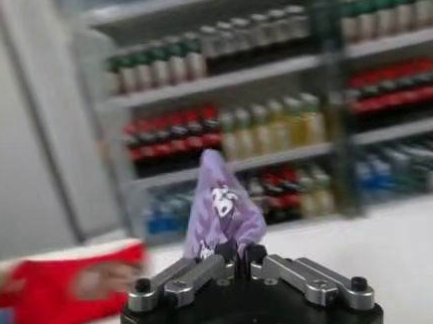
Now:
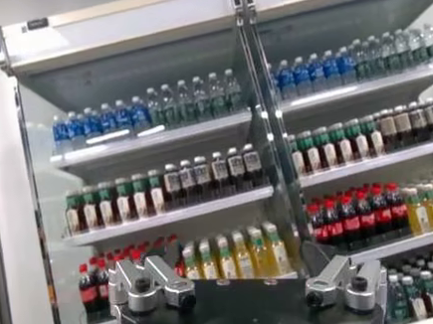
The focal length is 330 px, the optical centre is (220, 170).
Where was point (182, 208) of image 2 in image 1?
[223, 74]
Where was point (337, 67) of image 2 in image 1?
out of view
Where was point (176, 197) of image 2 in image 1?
[216, 63]
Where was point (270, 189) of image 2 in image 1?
[314, 59]
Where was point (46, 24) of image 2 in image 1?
out of view
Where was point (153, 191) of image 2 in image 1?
[192, 56]
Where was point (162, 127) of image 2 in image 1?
out of view
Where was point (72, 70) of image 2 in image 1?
out of view
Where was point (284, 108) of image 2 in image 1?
out of view
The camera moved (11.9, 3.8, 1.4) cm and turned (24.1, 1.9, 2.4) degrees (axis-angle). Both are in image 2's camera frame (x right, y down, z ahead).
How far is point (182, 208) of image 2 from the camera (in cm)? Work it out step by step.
Match in image 1: (223, 74)
Lens distortion: small
With the camera's turn undone = (223, 74) rotated by (-24.1, -1.9, -2.4) degrees = (211, 216)
Shift in x = 211 − 182 = 29 px
Pixels from centre = 211 − 220 = -9 px
Depth = (focal length × move right − pixels from centre × move ahead) / shift = (330 × 11.9 − (-9) × 1.4) / 29 = (3927 − (-12.6)) / 29 = 3939.6 / 29 = 135.8 cm
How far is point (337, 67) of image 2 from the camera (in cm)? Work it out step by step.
Match in image 1: out of view, so can't triangulate
Depth by eye ≈ 147.7 cm
